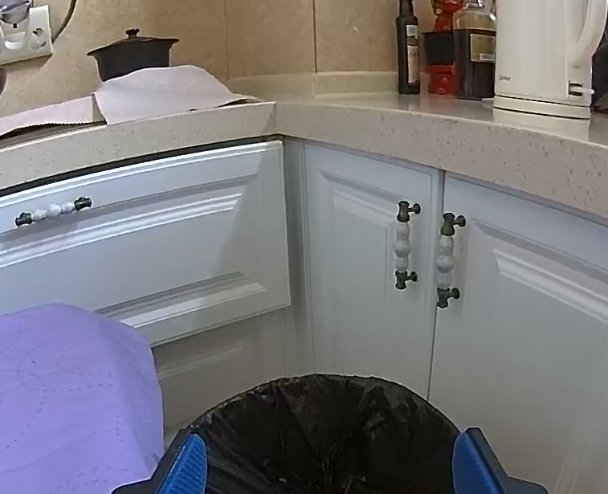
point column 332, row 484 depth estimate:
49 cm.
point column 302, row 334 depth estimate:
101 cm.
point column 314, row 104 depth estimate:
74 cm.
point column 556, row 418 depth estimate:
47 cm.
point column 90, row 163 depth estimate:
72 cm.
